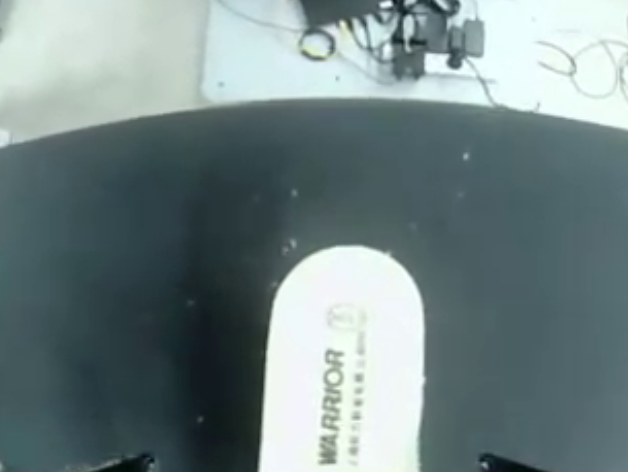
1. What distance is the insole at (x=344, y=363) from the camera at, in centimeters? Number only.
17.5
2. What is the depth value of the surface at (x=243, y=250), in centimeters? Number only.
32.0
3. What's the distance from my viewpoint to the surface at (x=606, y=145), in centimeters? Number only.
27.5
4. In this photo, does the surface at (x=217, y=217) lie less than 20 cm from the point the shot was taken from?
No
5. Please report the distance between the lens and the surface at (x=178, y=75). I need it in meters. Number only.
1.085
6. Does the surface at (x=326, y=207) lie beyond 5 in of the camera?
Yes
